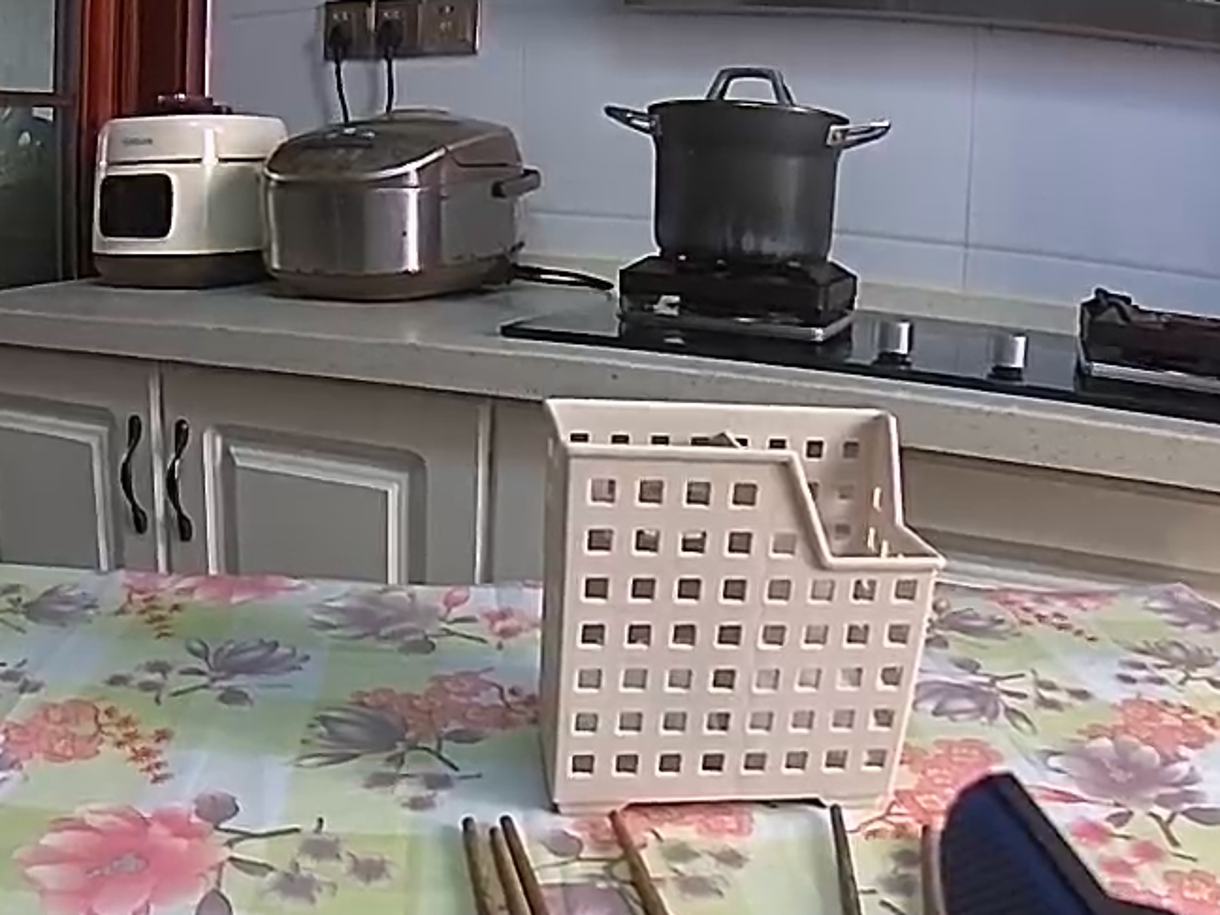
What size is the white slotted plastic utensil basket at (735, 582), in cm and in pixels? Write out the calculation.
Actual size ≈ 16.2 cm
Opposite edges: (737, 800), (745, 405)
Apparent size = √((745 - 737)² + (800 - 405)²) = 395 px
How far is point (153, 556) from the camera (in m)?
1.248
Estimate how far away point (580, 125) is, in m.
1.512
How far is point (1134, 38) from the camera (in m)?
1.156
